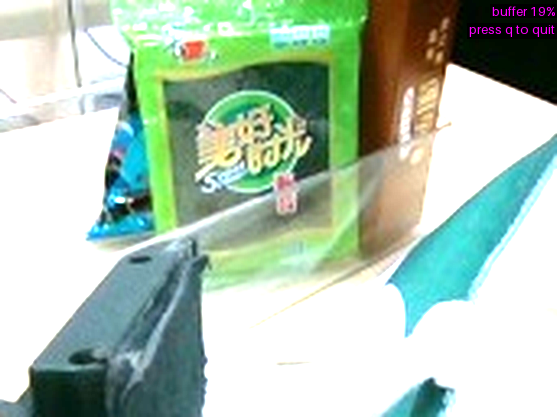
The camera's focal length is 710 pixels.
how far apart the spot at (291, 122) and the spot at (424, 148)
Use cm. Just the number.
8.7
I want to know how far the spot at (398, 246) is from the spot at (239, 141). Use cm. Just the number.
13.1
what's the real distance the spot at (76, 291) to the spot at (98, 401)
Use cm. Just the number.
21.3
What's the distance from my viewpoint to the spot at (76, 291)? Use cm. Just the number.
27.4
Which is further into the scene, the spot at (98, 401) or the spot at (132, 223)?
spot at (132, 223)
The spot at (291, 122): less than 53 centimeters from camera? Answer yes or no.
yes
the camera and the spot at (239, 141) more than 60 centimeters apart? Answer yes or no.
no
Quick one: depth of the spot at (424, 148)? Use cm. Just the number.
39.5
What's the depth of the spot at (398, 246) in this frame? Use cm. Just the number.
42.7
